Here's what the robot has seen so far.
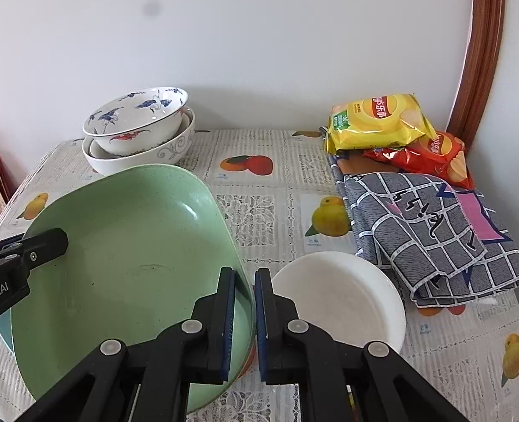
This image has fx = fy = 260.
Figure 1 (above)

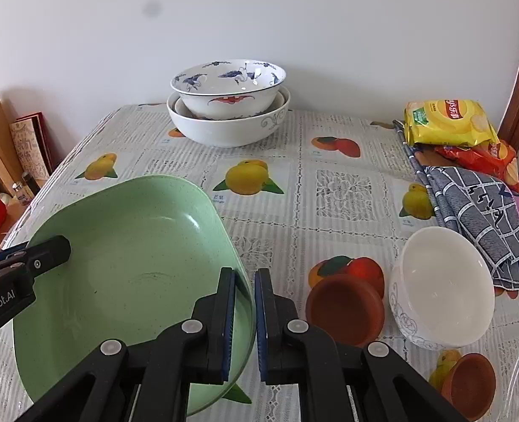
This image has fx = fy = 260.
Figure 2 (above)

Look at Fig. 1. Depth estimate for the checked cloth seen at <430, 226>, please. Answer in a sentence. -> From the lens, the checked cloth seen at <430, 226> is about 28.8 centimeters away.
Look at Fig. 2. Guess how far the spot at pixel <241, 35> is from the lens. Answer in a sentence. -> The depth of the spot at pixel <241, 35> is 41.0 centimeters.
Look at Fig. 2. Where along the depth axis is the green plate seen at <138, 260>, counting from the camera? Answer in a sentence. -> The camera sees the green plate seen at <138, 260> at a depth of 15.1 centimeters.
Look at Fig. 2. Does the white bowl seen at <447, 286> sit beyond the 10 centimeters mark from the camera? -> Yes.
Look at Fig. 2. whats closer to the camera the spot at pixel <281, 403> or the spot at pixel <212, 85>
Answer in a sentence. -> Depth-wise, of the spot at pixel <281, 403> and the spot at pixel <212, 85>, the nearer is the spot at pixel <281, 403>.
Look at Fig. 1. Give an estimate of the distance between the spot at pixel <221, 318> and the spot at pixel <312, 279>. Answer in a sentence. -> Taking depth into account, the spot at pixel <221, 318> and the spot at pixel <312, 279> are 15.7 centimeters apart.
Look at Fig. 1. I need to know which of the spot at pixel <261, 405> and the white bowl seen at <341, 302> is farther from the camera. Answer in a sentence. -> Measured from the camera, the farther of the spot at pixel <261, 405> and the white bowl seen at <341, 302> is the white bowl seen at <341, 302>.
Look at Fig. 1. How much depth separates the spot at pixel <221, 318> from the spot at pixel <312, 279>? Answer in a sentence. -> The depth of the spot at pixel <312, 279> exceeds that of the spot at pixel <221, 318> by 14.3 centimeters.
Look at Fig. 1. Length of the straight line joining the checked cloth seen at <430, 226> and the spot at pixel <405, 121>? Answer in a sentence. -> The real-world distance between the checked cloth seen at <430, 226> and the spot at pixel <405, 121> is approximately 16.5 centimeters.
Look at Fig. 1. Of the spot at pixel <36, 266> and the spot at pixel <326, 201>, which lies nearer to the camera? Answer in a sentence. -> Of the spot at pixel <36, 266> and the spot at pixel <326, 201>, the camera is closer to the spot at pixel <36, 266>.
